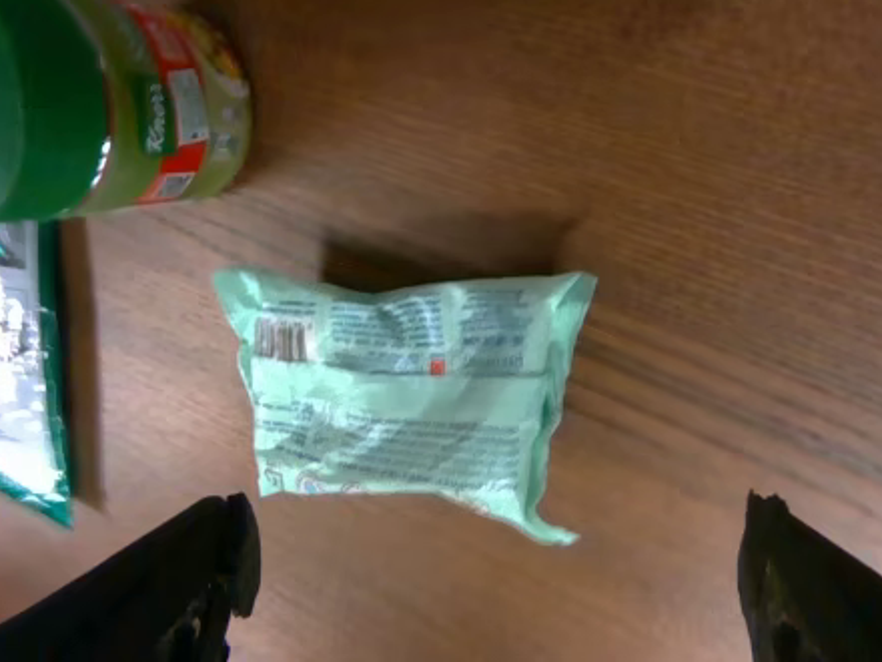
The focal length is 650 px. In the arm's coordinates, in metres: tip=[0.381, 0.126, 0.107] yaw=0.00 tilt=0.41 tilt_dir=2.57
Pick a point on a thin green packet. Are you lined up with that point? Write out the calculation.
Thin green packet: at (403, 380)
Where the gripper would land: (609, 339)
Gap right in the image: about -0.054 m
Gap up in the image: about -0.009 m
Image right, in the arm's axes = (cos(yaw), sin(yaw)) = (cos(0.00), sin(0.00)) = (1.000, 0.000)
Image up, in the arm's axes = (-sin(yaw), cos(yaw)) = (0.000, 1.000)
Move = gap right * image right + gap up * image up = -0.054 * (1.000, 0.000) + (-0.009) * (0.000, 1.000) = (-0.054, -0.009) m
Goal = tip + move = (0.381, 0.126) + (-0.054, -0.009) = (0.327, 0.117) m
Distance to move = sqrt((-0.054)^2 + (-0.009)^2) = 0.055 m
Lined up (within 0.02 m)? 0.055 >= 0.02, so no
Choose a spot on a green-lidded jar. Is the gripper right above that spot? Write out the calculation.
Green-lidded jar: at (53, 101)
Where the gripper would land: (609, 339)
Gap right in the image: about -0.128 m
Gap up in the image: about 0.067 m
Image right, in the arm's axes = (cos(yaw), sin(yaw)) = (cos(0.00), sin(0.00)) = (1.000, 0.000)
Image up, in the arm's axes = (-sin(yaw), cos(yaw)) = (0.000, 1.000)
Move = gap right * image right + gap up * image up = -0.128 * (1.000, 0.000) + 0.067 * (0.000, 1.000) = (-0.128, 0.067) m
Goal = tip + move = (0.381, 0.126) + (-0.128, 0.067) = (0.253, 0.193) m
Distance to move = sqrt((-0.128)^2 + 0.067^2) = 0.144 m
Lined up (within 0.02 m)? 0.144 >= 0.02, so no
